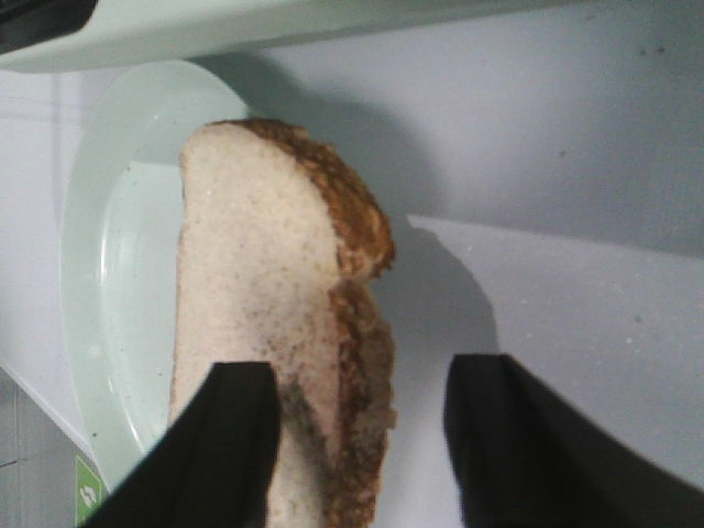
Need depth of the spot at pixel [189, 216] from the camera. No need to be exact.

16 cm.

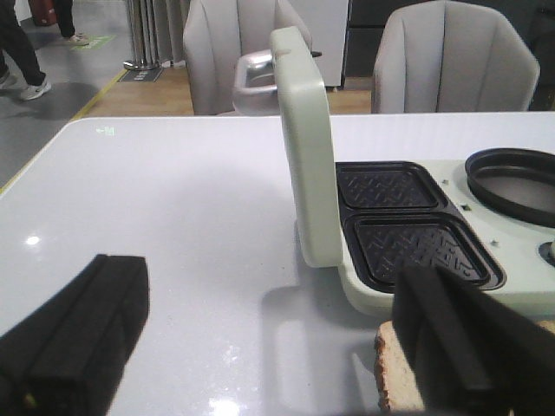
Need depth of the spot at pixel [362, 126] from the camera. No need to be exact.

83 cm.

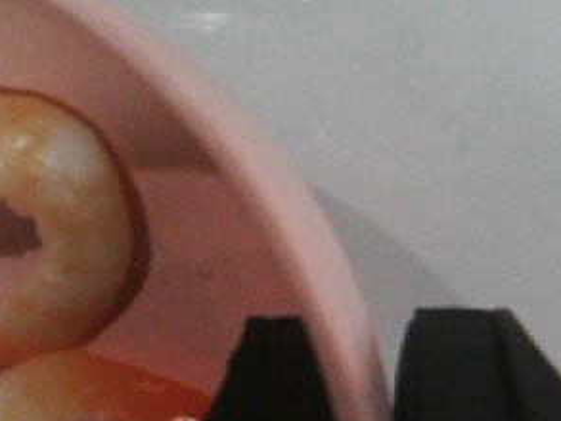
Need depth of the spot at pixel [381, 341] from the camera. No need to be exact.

15 cm.

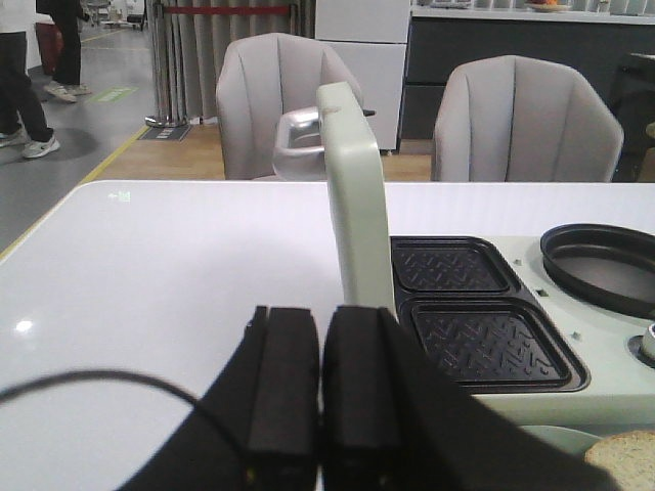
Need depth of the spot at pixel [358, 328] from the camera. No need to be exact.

11 cm.

